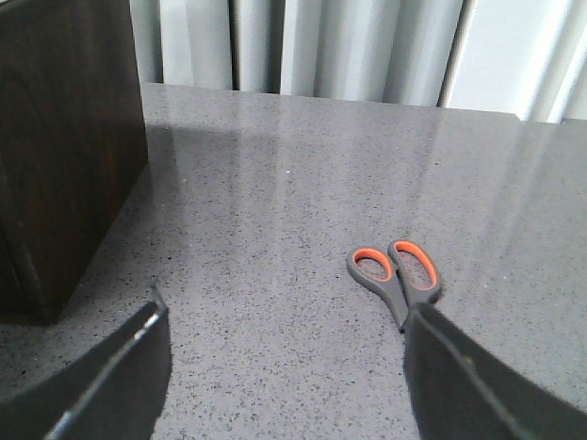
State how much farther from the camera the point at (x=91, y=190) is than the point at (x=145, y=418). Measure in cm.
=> That's about 29 centimeters.
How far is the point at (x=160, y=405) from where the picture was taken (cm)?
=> Roughly 10 centimeters.
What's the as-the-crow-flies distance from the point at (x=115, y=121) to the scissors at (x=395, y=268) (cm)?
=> I get 28 centimeters.
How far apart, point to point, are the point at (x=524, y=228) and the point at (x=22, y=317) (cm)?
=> About 46 centimeters, straight-line.
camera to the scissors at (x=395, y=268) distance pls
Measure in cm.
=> Looks like 40 centimeters.
